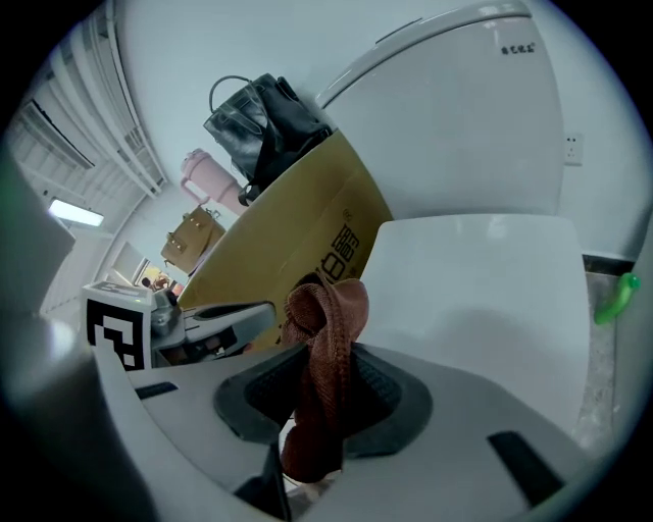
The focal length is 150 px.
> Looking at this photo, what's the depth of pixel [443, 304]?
The depth is 177 millimeters.
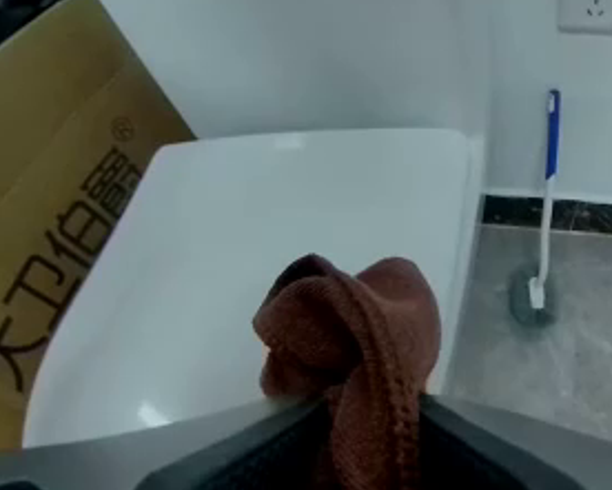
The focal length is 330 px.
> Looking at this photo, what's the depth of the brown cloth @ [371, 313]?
The depth is 102 millimeters.
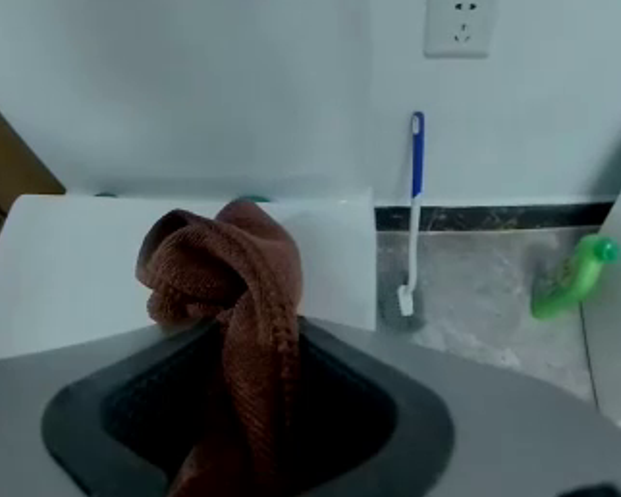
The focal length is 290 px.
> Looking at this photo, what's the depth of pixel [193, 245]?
The depth is 110 millimeters.
